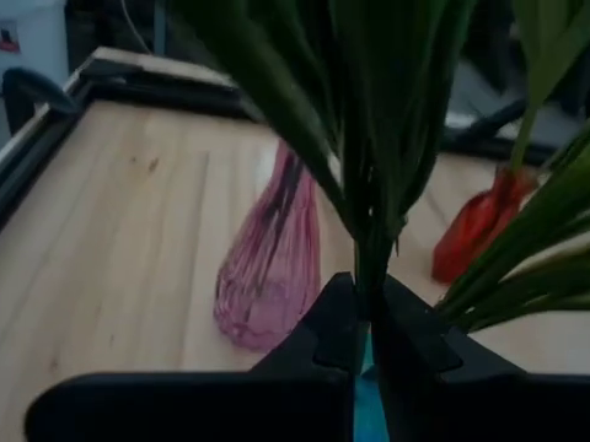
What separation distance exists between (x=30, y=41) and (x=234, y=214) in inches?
88.53

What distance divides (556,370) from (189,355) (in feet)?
0.904

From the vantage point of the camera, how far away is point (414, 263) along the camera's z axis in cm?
36.5

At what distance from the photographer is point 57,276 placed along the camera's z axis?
0.280 m

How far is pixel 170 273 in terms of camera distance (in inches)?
11.89

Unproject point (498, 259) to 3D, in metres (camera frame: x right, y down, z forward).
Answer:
(0.053, 0.010, 0.099)

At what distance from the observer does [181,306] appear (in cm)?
28.0

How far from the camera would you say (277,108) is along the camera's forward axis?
0.077 m

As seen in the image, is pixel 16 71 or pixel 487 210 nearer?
pixel 487 210

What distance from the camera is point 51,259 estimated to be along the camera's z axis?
0.957ft

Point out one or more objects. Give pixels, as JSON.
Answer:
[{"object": "teal vase", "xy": [360, 411]}]

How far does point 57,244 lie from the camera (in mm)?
304

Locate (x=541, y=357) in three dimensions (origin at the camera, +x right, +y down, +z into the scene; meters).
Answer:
(0.198, 0.110, 0.299)

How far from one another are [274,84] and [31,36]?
249.2 centimetres

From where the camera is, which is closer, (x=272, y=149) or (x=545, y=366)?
(x=545, y=366)

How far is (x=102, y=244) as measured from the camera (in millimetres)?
312

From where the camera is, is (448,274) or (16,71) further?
(16,71)

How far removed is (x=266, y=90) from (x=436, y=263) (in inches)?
12.49
